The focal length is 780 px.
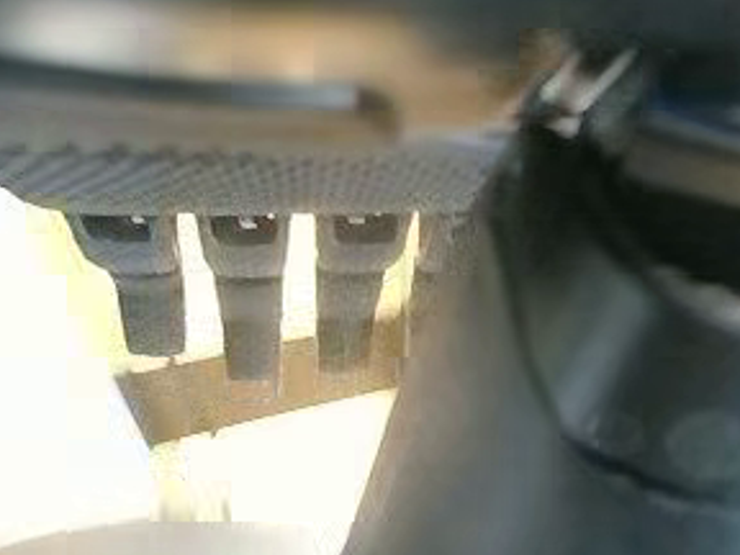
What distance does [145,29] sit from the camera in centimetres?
5.1

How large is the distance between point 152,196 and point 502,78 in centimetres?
4.6

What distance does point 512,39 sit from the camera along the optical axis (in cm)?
5.2

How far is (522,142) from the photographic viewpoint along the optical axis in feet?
0.194

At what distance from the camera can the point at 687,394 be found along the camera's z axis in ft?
0.155

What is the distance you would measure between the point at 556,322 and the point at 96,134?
36mm

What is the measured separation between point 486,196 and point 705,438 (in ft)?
0.078

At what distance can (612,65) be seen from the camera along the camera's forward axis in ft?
0.177

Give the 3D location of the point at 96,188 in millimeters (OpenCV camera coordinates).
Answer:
(-28, -9, 83)

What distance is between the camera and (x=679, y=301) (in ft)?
0.152

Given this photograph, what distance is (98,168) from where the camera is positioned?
0.078 m

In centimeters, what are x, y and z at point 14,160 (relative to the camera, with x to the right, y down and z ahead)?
(-3.1, -1.0, 7.0)

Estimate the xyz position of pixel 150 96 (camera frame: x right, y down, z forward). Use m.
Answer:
(-0.015, -0.012, 0.056)

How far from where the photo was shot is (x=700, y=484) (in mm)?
49

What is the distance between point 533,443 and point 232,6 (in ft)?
0.108

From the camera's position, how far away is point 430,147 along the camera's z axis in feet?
0.228
